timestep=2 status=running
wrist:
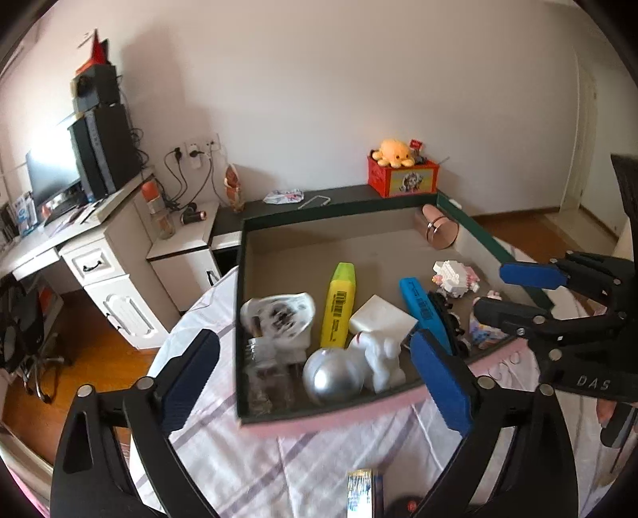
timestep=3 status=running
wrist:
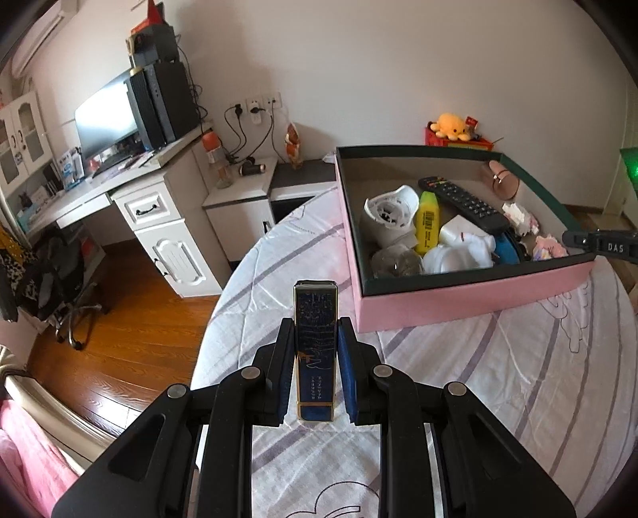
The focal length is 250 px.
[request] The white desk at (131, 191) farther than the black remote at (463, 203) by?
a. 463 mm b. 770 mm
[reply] a.
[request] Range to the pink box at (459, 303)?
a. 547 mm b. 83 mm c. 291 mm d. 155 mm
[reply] d.
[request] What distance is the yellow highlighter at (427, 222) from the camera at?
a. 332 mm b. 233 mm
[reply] b.
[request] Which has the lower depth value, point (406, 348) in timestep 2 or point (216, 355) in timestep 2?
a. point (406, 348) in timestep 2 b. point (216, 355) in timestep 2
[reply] b.
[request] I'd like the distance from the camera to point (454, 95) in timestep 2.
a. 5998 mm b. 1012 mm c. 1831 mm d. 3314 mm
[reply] b.
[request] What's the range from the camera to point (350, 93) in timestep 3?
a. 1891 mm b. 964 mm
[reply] b.
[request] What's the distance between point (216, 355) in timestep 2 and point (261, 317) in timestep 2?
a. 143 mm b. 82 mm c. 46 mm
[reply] b.
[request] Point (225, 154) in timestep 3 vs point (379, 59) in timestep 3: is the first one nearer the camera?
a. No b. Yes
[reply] a.
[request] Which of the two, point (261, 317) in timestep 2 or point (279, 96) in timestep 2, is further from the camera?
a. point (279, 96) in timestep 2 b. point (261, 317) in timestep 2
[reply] a.
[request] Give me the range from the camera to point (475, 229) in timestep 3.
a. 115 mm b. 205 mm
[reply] b.
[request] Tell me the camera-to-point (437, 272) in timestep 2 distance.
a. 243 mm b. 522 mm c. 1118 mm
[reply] a.
